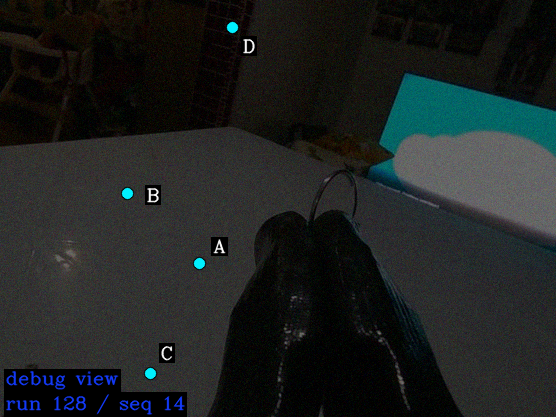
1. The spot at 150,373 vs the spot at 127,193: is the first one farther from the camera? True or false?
false
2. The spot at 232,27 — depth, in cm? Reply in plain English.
Seen from the camera, the spot at 232,27 lies at a depth of 130.7 centimeters.
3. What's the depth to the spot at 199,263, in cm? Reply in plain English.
The spot at 199,263 appears at a camera distance of 31.6 centimeters.
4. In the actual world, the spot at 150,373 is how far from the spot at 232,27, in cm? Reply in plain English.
The segment joining the spot at 150,373 and the spot at 232,27 has a length of 133.4 centimeters.
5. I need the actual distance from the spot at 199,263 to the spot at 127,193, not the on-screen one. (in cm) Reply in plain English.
As the crow flies, the spot at 199,263 to the spot at 127,193 is 14.5 centimeters.
